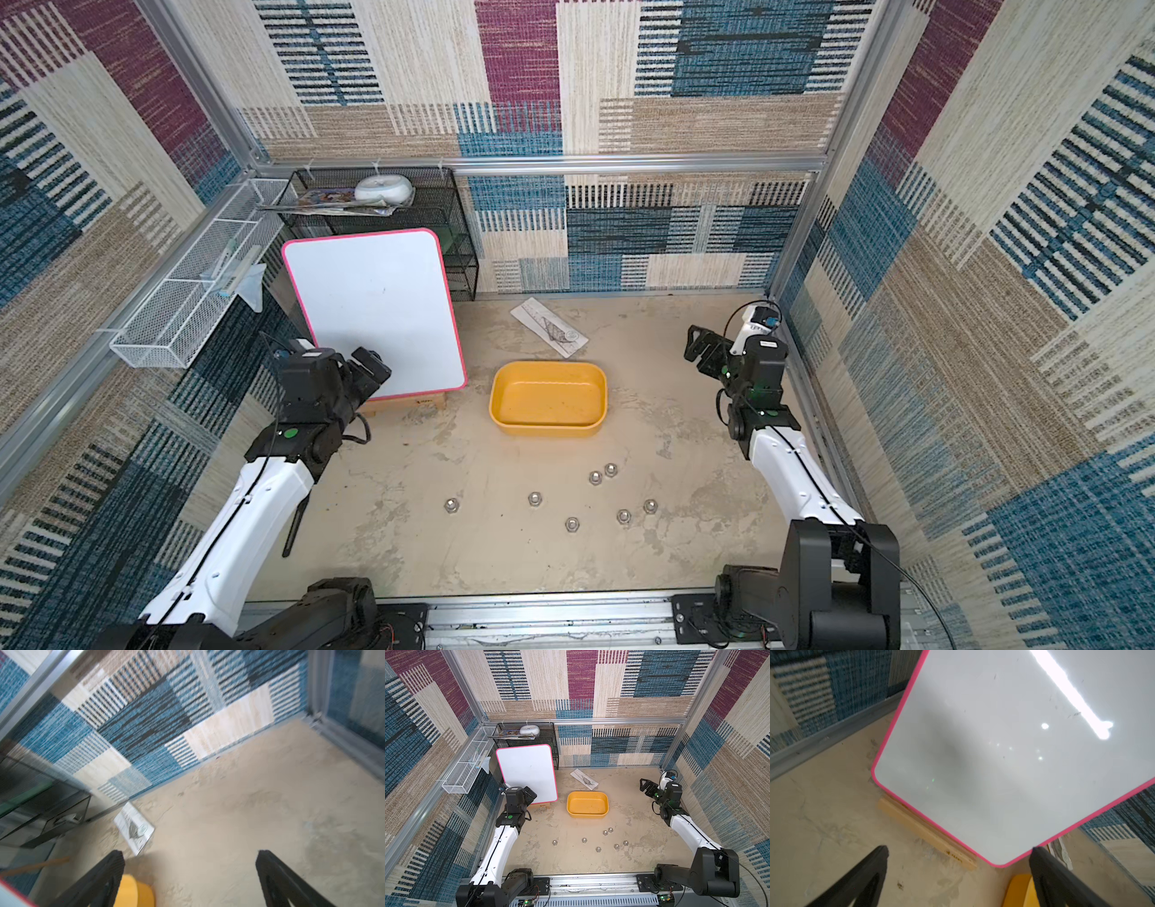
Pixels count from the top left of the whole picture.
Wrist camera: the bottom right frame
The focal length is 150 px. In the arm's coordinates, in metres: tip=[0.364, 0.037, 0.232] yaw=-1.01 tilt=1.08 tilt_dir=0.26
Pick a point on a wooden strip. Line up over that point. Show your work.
Wooden strip: at (925, 831)
Spot straight below the gripper: (901, 860)
Offset right in the picture: about 0.019 m
Offset up in the picture: about 0.038 m
Picture right, in the arm's axes = (cos(yaw), sin(yaw)) = (cos(-1.01), sin(-1.01)) = (0.532, -0.847)
Picture up, in the arm's axes = (-sin(yaw), cos(yaw)) = (0.847, 0.532)
Move = offset right * picture right + offset up * picture up = 0.019 * (0.532, -0.847) + 0.038 * (0.847, 0.532) = (0.042, 0.004) m
New position = tip + move = (0.364, 0.037) + (0.042, 0.004) = (0.406, 0.041) m
Length of the move = sqrt(0.042^2 + 0.004^2) = 0.042 m
Already lined up (within 0.02 m)? 0.042 >= 0.02, so no
